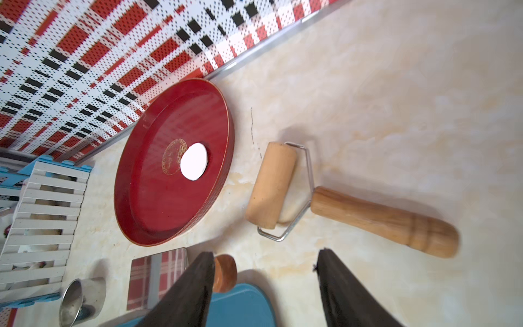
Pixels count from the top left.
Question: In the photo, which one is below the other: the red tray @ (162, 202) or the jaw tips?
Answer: the jaw tips

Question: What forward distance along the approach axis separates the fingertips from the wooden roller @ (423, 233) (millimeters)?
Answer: 46

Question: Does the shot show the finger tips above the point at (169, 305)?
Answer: yes

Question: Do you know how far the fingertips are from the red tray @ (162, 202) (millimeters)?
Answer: 310

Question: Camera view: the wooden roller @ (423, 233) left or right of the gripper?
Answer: right

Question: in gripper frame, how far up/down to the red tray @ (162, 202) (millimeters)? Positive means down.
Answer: 129

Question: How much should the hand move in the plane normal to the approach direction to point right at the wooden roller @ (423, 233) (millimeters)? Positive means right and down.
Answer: (129, 27)

